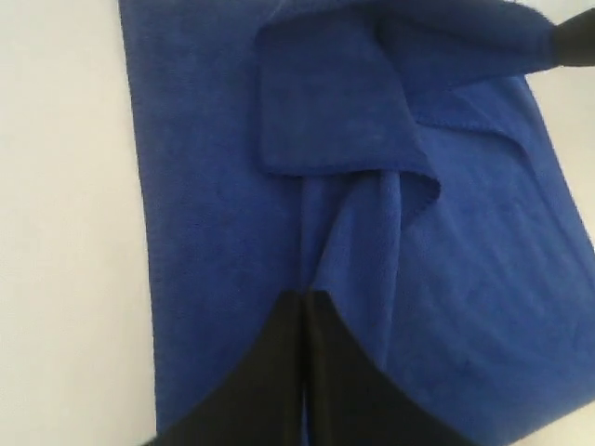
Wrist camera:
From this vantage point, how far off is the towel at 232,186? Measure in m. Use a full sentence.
The towel at 232,186 lies at roughly 0.241m from the camera.

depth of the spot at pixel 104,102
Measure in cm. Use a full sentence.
The spot at pixel 104,102 lies at roughly 24.9cm from the camera.

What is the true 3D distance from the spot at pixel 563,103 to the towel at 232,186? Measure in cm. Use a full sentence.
From the spot at pixel 563,103 to the towel at 232,186 it is 30.8cm.

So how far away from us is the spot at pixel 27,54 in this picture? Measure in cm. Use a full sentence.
In camera coordinates, the spot at pixel 27,54 has a depth of 24.6cm.

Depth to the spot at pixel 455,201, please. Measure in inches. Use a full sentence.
From the viewpoint of this photo, the spot at pixel 455,201 is 11.4in away.

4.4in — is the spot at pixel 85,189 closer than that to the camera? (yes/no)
No

